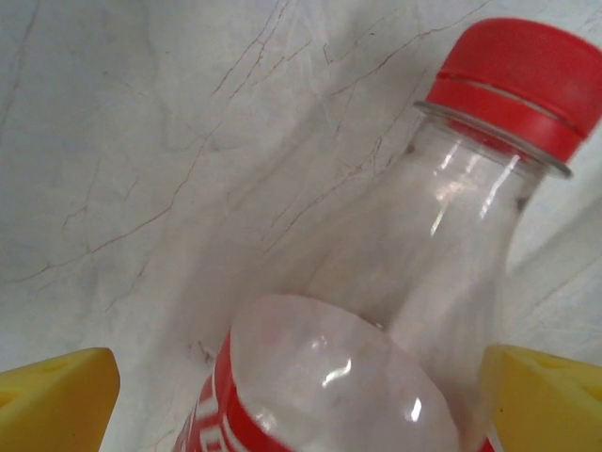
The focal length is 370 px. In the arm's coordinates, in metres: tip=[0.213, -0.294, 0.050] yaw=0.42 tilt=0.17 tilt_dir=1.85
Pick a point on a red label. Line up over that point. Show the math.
Red label: at (235, 430)
Spot straight below the gripper: (298, 367)
Gap right in the image ≈ -0.013 m
Gap up in the image ≈ 0.000 m
Image right, in the arm's axes = (cos(yaw), sin(yaw)) = (cos(0.42), sin(0.42)) = (0.913, 0.408)
Image up, in the arm's axes = (-sin(yaw), cos(yaw)) = (-0.408, 0.913)
Move = gap right × image right + gap up × image up = -0.013 × (0.913, 0.408) + 0.000 × (-0.408, 0.913) = (-0.012, -0.005) m
Target = tip + move = (0.213, -0.294) + (-0.012, -0.005) = (0.201, -0.299) m
Length of the move = √((-0.012)² + (-0.005)²) = 0.013 m
Lined up before the move (within 0.02 m)? 0.013 < 0.02, so yes
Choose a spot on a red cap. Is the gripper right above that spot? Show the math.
Red cap: at (523, 75)
Spot straight below the gripper: (298, 367)
Gap right in the image ≈ 0.036 m
Gap up in the image ≈ 0.067 m
Image right, in the arm's axes = (cos(yaw), sin(yaw)) = (cos(0.42), sin(0.42)) = (0.913, 0.408)
Image up, in the arm's axes = (-sin(yaw), cos(yaw)) = (-0.408, 0.913)
Move = gap right × image right + gap up × image up = 0.036 × (0.913, 0.408) + 0.067 × (-0.408, 0.913) = (0.006, 0.076) m
Target = tip + move = (0.213, -0.294) + (0.006, 0.076) = (0.219, -0.218) m
Length of the move = √(0.006² + 0.076²) = 0.076 m
Lined up (within 0.02 m)? 0.076 ≥ 0.02, so no
